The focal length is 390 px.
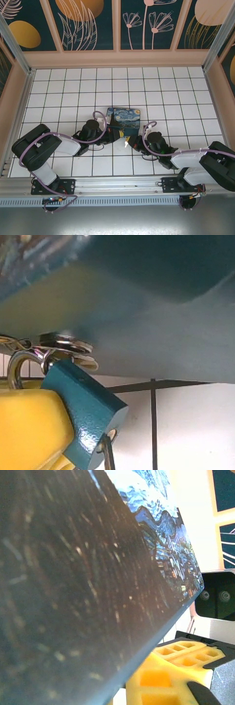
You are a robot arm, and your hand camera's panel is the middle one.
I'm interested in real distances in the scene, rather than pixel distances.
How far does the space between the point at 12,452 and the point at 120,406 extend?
3.2cm

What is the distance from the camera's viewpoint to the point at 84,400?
10.3 centimetres

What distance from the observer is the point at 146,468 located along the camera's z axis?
0.618ft

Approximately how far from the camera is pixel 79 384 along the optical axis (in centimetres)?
10.3

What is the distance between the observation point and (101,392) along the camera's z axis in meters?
0.102

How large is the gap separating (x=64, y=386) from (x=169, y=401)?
0.270 ft

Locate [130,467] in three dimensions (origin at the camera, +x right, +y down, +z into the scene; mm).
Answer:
(7, 61, 201)

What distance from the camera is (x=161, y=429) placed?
0.593ft

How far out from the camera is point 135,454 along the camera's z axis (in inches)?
7.75

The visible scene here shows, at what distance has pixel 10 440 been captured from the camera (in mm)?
102

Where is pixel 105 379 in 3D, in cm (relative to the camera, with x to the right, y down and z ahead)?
(-0.7, 1.6, 23.0)

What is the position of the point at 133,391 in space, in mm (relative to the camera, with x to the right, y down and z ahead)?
(9, 21, 203)

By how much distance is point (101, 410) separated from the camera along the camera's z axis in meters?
0.100

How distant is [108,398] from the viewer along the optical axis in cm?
10.1
